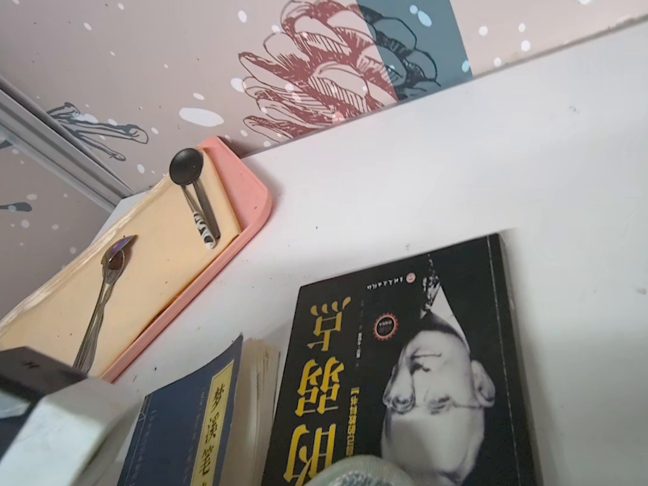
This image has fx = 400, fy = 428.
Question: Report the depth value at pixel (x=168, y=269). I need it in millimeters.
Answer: Approximately 443 mm

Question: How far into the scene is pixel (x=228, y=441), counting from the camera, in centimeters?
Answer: Approximately 25.2 cm

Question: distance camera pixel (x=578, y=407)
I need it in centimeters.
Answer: Approximately 16.2 cm

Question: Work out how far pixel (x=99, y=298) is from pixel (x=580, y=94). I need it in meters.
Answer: Approximately 0.512 m

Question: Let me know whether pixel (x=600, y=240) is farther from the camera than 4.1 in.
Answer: Yes

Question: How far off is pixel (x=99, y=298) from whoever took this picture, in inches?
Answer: Approximately 19.3 in

